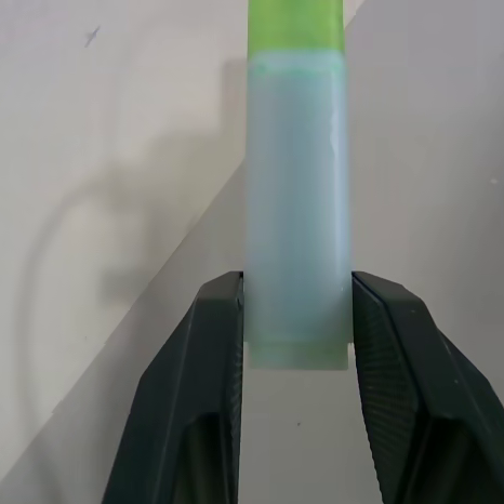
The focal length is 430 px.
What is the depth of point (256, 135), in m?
0.099
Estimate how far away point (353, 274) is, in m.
0.098
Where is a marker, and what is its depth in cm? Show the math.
Pixel: (295, 203)
Edges: (247, 183), (348, 183)
Size in pixels = 348 - 247 = 101 px
Physical size ~ 2.3 cm
Depth = focal length * physical size / size in pixels = 430 * 2.3 / 101 = 9.8 cm
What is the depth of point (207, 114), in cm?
20.7
